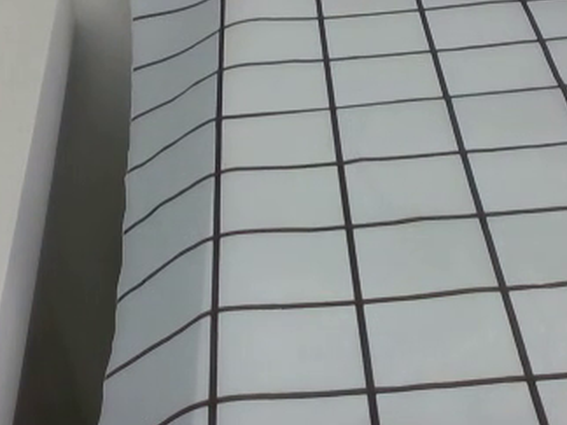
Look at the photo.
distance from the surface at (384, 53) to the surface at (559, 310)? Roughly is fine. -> roughly 158 millimeters
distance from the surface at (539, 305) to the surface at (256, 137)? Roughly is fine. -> roughly 128 millimeters
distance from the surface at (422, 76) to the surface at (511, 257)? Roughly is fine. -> roughly 111 millimeters
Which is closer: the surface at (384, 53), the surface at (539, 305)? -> the surface at (539, 305)
